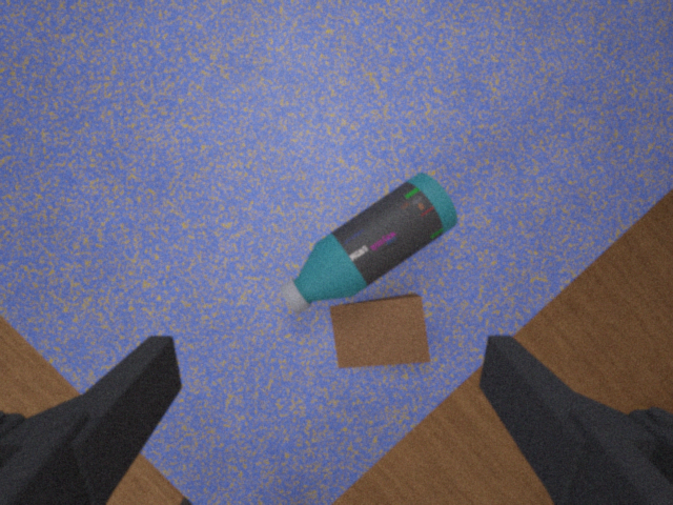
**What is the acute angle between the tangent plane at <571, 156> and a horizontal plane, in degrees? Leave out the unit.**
0

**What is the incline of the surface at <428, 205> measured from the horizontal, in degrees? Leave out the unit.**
5

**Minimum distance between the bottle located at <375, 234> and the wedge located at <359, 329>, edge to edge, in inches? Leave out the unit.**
0.7

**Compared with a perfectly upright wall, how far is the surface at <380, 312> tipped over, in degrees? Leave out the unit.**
77

